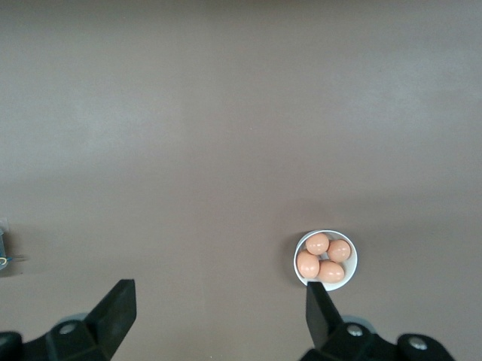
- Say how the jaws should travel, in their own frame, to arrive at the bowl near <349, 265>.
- In the end effector's own frame, reaching the bowl near <349, 265> takes a move of 0.211 m right, 0.138 m down and 0.359 m forward.
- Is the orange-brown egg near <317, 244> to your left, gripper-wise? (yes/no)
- no
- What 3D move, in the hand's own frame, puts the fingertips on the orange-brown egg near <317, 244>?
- Move the gripper 0.149 m right, 0.095 m down and 0.354 m forward.
